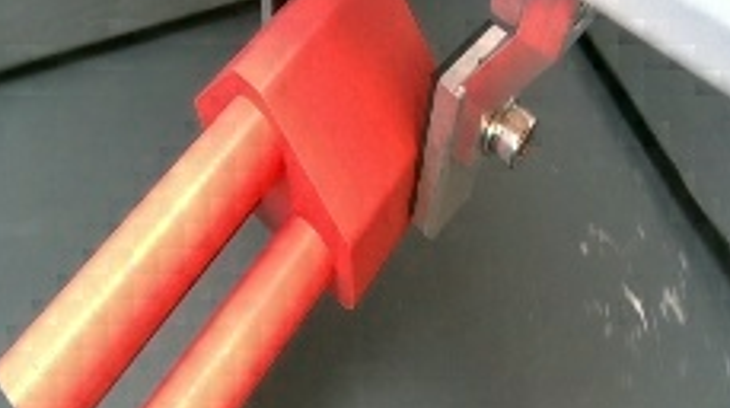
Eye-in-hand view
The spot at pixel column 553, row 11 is 11 cm above the table.
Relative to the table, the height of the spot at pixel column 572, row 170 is 0 cm.
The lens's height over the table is 18 cm.
